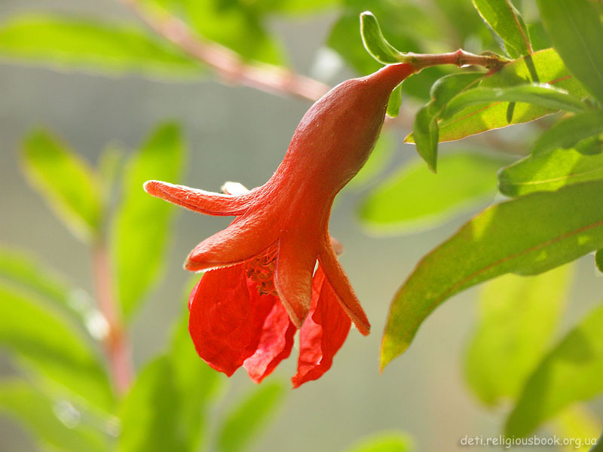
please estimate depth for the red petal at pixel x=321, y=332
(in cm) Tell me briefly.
13.4 cm from the camera.
